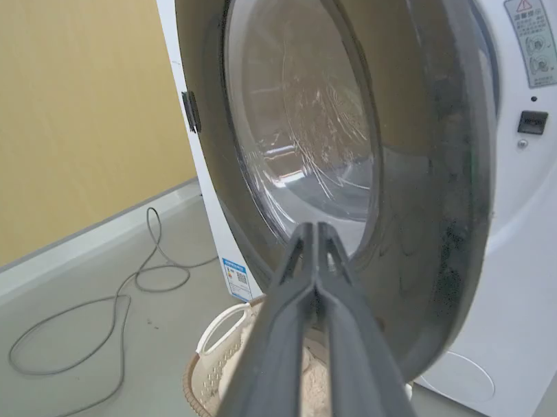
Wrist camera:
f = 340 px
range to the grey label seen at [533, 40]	277 mm
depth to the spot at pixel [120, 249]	1119 mm
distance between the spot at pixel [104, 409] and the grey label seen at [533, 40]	845 mm
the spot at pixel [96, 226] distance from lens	1118 mm
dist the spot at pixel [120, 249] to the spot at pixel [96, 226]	106 mm
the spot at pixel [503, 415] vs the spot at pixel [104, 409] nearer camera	the spot at pixel [503, 415]
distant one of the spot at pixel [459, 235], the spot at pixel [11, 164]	the spot at pixel [11, 164]
